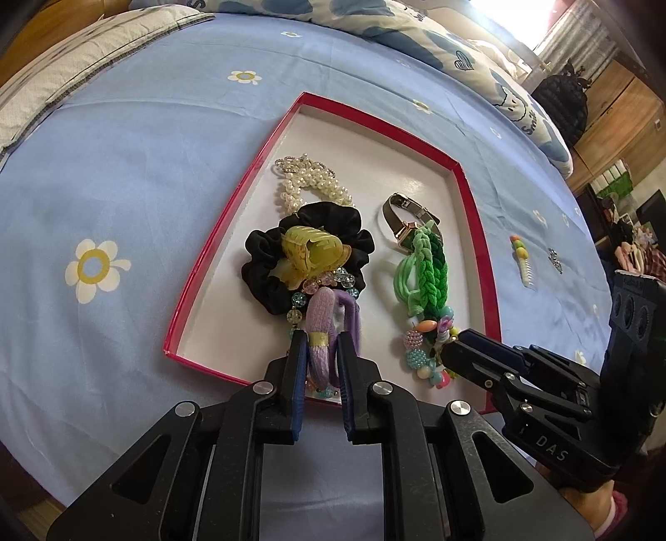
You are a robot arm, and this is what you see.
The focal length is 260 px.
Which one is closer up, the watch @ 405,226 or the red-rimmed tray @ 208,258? the red-rimmed tray
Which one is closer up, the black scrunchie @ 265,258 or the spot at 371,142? the black scrunchie @ 265,258
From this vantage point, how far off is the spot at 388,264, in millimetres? 191 millimetres
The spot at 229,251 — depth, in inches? 6.0 inches
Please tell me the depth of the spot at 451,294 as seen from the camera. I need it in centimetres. 19.9 centimetres
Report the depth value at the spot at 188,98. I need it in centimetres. 21.3 centimetres
